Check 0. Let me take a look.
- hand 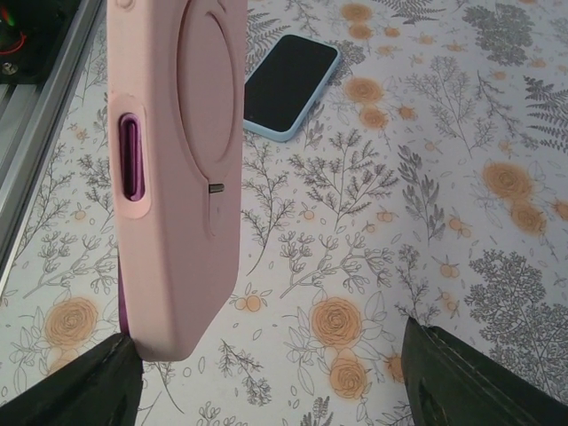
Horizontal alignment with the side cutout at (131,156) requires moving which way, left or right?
left
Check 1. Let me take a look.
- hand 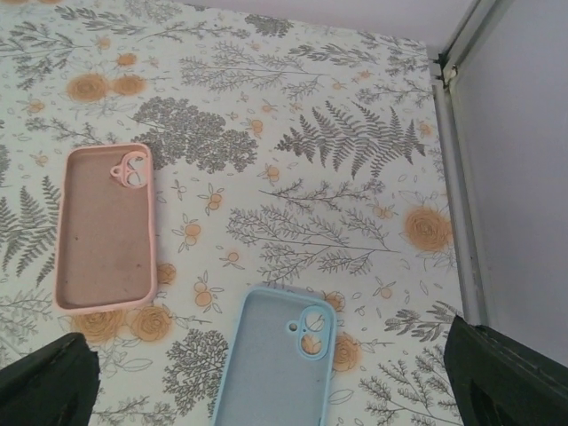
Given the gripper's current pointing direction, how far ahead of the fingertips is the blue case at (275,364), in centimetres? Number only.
13.8
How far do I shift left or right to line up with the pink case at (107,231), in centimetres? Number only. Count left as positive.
+14.6
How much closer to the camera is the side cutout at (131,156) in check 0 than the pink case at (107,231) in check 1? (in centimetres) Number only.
23.4
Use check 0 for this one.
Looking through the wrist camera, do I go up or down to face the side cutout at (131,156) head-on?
up
